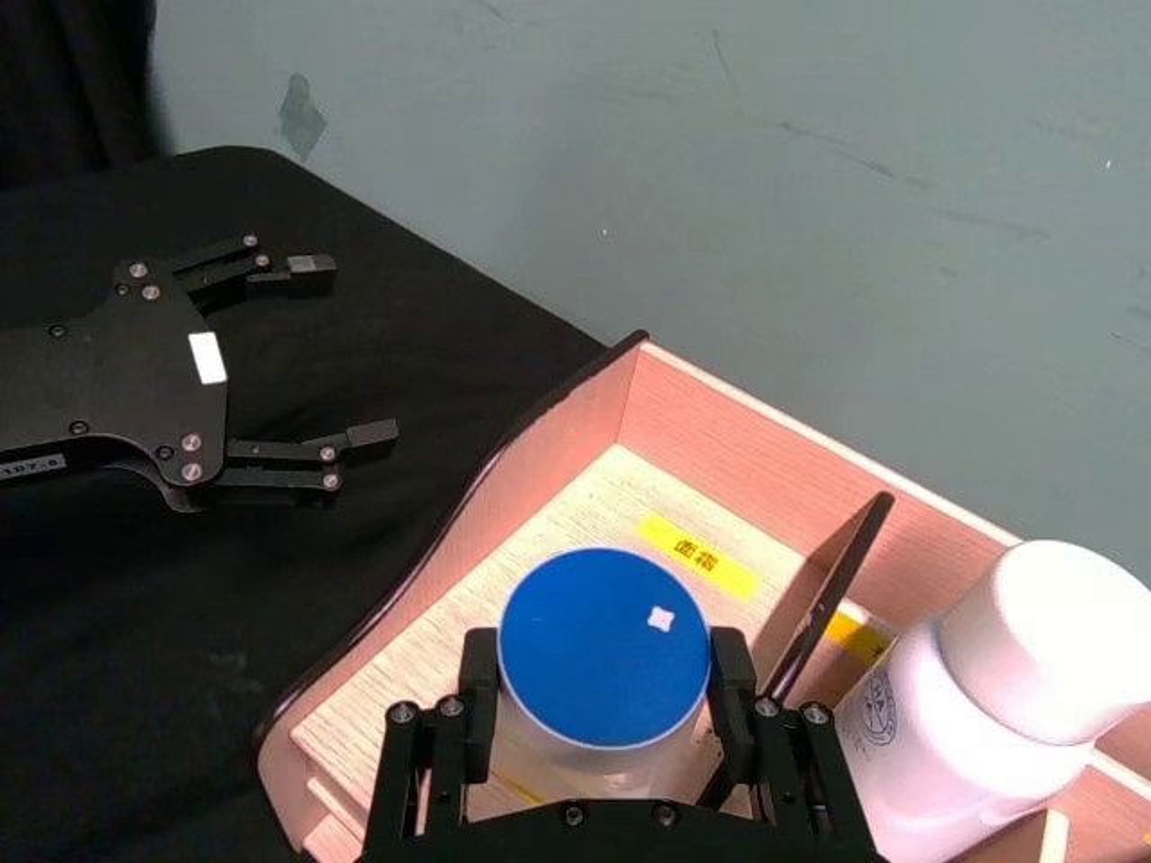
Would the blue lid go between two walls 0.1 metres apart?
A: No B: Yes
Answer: B
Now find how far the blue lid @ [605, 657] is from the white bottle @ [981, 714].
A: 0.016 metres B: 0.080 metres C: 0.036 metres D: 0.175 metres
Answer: B
